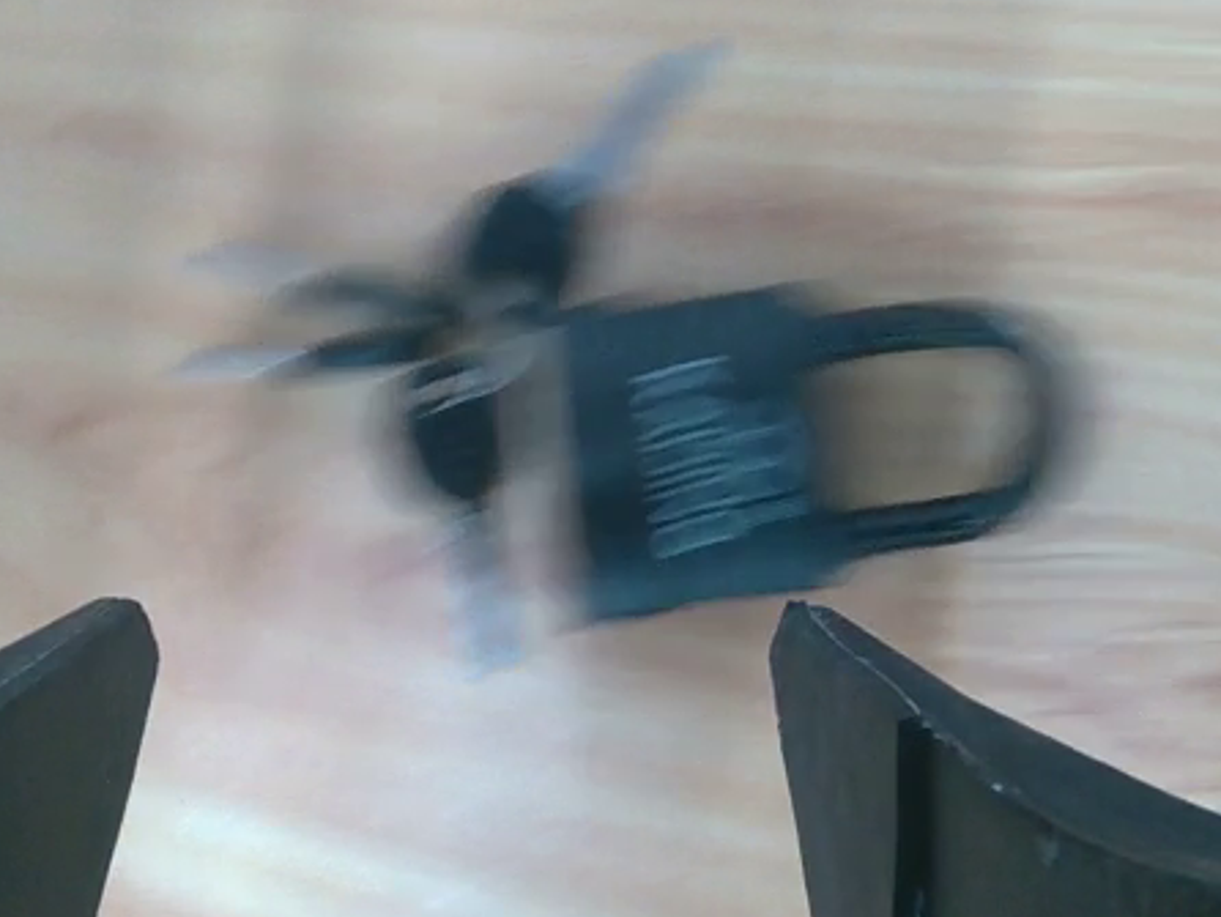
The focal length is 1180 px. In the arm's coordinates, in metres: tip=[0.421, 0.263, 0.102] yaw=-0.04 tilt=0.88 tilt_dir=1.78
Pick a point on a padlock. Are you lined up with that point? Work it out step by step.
Padlock: pixel (702, 458)
Spot straight below the gripper: (564, 580)
Gap right in the image: about 0.025 m
Gap up in the image: about 0.021 m
Image right, in the arm's axes = (cos(yaw), sin(yaw)) = (cos(-0.04), sin(-0.04)) = (0.999, -0.040)
Image up, in the arm's axes = (-sin(yaw), cos(yaw)) = (0.040, 0.999)
Move = gap right * image right + gap up * image up = 0.025 * (0.999, -0.040) + 0.021 * (0.040, 0.999) = (0.026, 0.020) m
Target = tip + move = (0.421, 0.263) + (0.026, 0.020) = (0.447, 0.283) m
Length of the move = sqrt(0.026^2 + 0.020^2) = 0.033 m
Lined up (within 0.02 m)? 0.033 >= 0.02, so no
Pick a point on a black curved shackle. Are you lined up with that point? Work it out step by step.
Black curved shackle: pixel (918, 327)
Spot straight below the gripper: (564, 580)
Gap right in the image: about 0.059 m
Gap up in the image: about 0.043 m
Image right, in the arm's axes = (cos(yaw), sin(yaw)) = (cos(-0.04), sin(-0.04)) = (0.999, -0.040)
Image up, in the arm's axes = (-sin(yaw), cos(yaw)) = (0.040, 0.999)
Move = gap right * image right + gap up * image up = 0.059 * (0.999, -0.040) + 0.043 * (0.040, 0.999) = (0.061, 0.041) m
Target = tip + move = (0.421, 0.263) + (0.061, 0.041) = (0.482, 0.304) m
Length of the move = sqrt(0.061^2 + 0.041^2) = 0.073 m
Lined up (within 0.02 m)? 0.073 >= 0.02, so no
